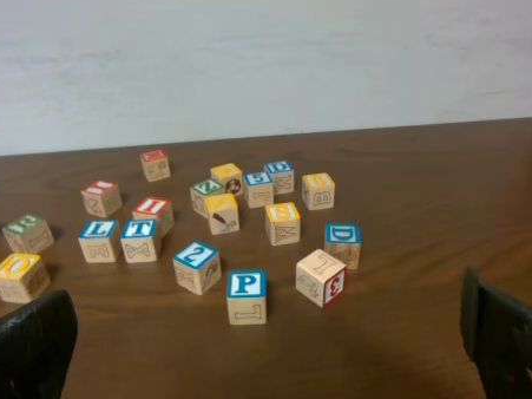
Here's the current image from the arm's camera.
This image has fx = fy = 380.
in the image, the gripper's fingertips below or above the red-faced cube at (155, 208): below
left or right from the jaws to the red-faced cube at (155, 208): left
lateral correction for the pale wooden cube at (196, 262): left
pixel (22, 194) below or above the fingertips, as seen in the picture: above
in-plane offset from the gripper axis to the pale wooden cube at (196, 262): 6 centimeters to the left, then 12 centimeters down
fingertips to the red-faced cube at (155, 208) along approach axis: 28 centimeters
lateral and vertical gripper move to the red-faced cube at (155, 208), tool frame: 12 centimeters to the left, then 12 centimeters down
